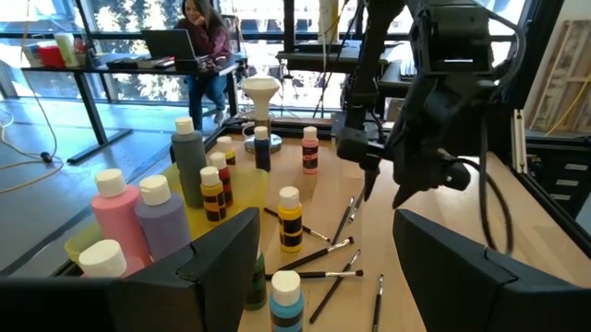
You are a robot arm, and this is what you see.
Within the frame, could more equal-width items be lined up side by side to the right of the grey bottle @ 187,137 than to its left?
yes
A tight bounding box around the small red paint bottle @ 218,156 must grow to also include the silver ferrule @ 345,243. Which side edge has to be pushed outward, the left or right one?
right
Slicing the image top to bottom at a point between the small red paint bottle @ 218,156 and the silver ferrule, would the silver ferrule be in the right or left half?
right
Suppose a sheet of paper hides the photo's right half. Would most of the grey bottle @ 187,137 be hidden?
no
